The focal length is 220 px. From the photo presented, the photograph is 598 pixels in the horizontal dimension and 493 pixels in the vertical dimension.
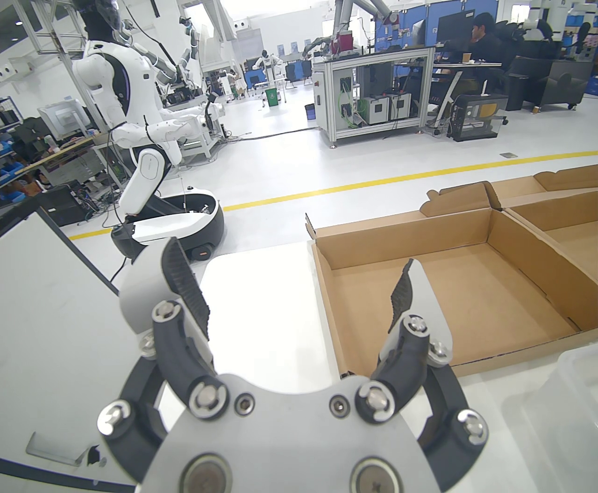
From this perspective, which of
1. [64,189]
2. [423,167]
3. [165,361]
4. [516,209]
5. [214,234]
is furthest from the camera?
[64,189]

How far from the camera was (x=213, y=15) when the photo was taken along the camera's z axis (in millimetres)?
4568

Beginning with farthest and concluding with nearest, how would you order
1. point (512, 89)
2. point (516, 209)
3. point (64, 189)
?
point (512, 89), point (64, 189), point (516, 209)

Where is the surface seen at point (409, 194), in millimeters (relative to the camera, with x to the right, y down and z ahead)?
(957, -438, 1777)

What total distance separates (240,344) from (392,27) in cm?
378.6

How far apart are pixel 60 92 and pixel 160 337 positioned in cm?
559.7

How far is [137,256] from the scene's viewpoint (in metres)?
1.431

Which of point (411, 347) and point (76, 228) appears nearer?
point (411, 347)

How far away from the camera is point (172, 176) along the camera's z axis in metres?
3.026

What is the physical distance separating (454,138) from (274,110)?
361.7 cm

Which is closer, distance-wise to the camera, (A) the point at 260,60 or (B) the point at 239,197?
(B) the point at 239,197

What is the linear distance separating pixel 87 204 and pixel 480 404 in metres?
3.510

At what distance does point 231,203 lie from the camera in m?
2.166

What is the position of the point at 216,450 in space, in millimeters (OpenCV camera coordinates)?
(-17, 47, 50)

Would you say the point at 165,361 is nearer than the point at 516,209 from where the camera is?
Yes

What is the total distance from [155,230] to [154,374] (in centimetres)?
150.6

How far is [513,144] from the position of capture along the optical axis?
7.032 feet

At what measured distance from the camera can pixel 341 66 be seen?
2.340 m

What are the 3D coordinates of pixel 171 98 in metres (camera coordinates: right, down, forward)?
(-1.653, -2.107, 3.004)

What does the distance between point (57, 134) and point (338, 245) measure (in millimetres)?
3903

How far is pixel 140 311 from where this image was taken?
87mm

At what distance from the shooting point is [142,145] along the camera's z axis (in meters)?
1.108

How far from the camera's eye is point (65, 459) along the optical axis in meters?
0.301
